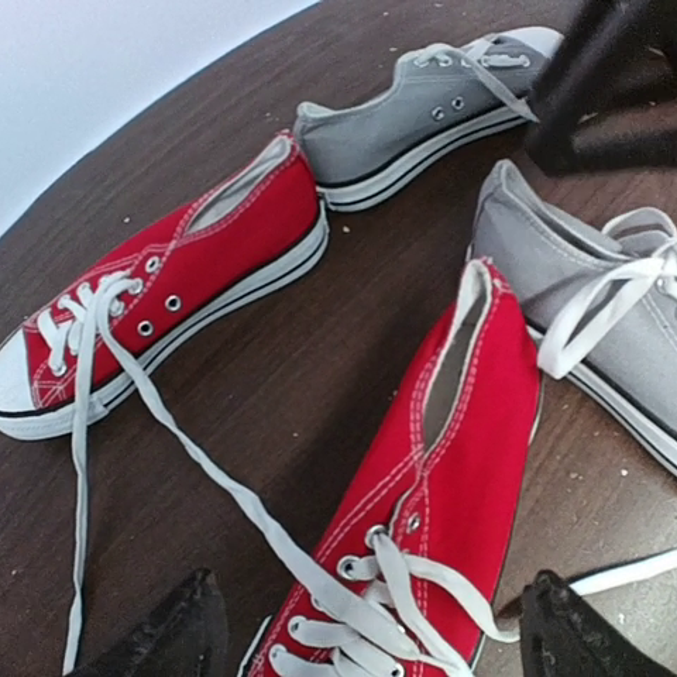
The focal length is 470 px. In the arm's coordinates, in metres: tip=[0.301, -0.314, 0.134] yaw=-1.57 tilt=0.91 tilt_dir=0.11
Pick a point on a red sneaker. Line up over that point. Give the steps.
Red sneaker: at (253, 233)
Where the gripper would land: (397, 591)
Gap right in the picture ≈ -0.072 m
Gap up in the picture ≈ 0.169 m
Picture right, in the arm's axes = (cos(yaw), sin(yaw)) = (cos(-1.57), sin(-1.57)) = (0.001, -1.000)
Picture up, in the arm's axes = (-sin(yaw), cos(yaw)) = (1.000, 0.001)
Move = gap right * picture right + gap up * picture up = -0.072 * (0.001, -1.000) + 0.169 * (1.000, 0.001) = (0.169, 0.072) m
New position = tip + move = (0.301, -0.314) + (0.169, 0.072) = (0.470, -0.242) m
Distance to move = sqrt(0.169^2 + 0.072^2) = 0.184 m
Lined up already (within 0.02 m)? 0.184 >= 0.02, so no
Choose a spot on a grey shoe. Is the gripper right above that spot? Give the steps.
Grey shoe: at (450, 98)
Where the gripper would land: (397, 591)
Gap right in the picture ≈ 0.040 m
Gap up in the picture ≈ 0.269 m
Picture right, in the arm's axes = (cos(yaw), sin(yaw)) = (cos(-1.57), sin(-1.57)) = (0.001, -1.000)
Picture up, in the arm's axes = (-sin(yaw), cos(yaw)) = (1.000, 0.001)
Move = gap right * picture right + gap up * picture up = 0.040 * (0.001, -1.000) + 0.269 * (1.000, 0.001) = (0.269, -0.040) m
New position = tip + move = (0.301, -0.314) + (0.269, -0.040) = (0.570, -0.354) m
Distance to move = sqrt(0.269^2 + (-0.040)^2) = 0.272 m
Lined up (within 0.02 m)? 0.272 >= 0.02, so no
